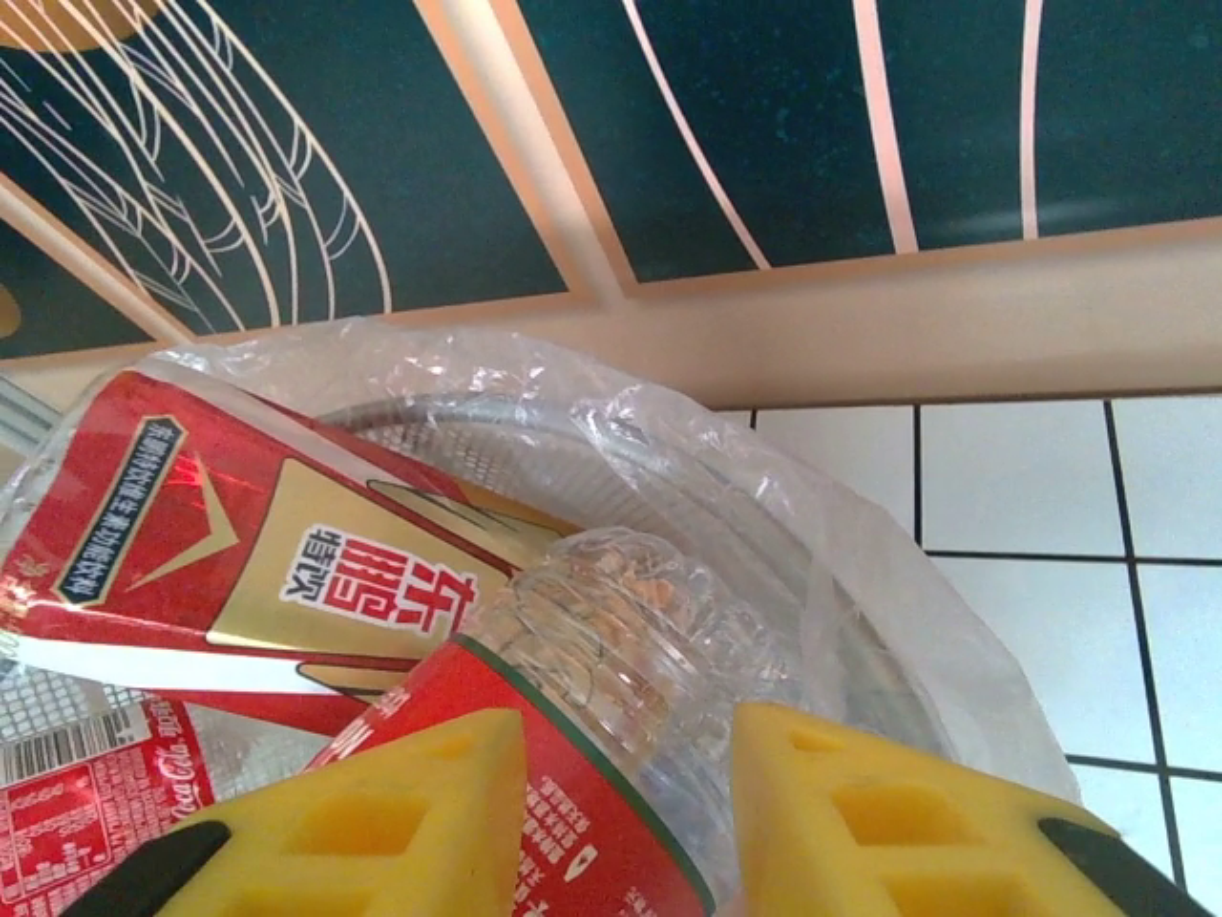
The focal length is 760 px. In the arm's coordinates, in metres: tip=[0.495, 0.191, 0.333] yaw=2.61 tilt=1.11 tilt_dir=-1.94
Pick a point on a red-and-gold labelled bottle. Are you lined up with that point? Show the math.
Red-and-gold labelled bottle: at (287, 554)
Going straight down, the gripper lands at: (658, 771)
Gap right in the image ≈ -0.074 m
Gap up in the image ≈ 0.046 m
Image right, in the arm's axes = (cos(yaw), sin(yaw)) = (cos(2.61), sin(2.61)) = (-0.862, 0.507)
Image up, in the arm's axes = (-sin(yaw), cos(yaw)) = (-0.507, -0.862)
Move = gap right × image right + gap up × image up = -0.074 × (-0.862, 0.507) + 0.046 × (-0.507, -0.862) = (0.040, -0.077) m
Goal = tip + move = (0.495, 0.191) + (0.040, -0.077) = (0.535, 0.114) m
Distance to move = √(0.040² + (-0.077)²) = 0.087 m
Lined up (within 0.02 m)? 0.087 ≥ 0.02, so no
